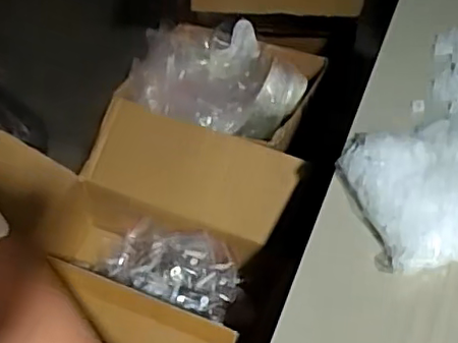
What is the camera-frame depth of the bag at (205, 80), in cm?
110.6
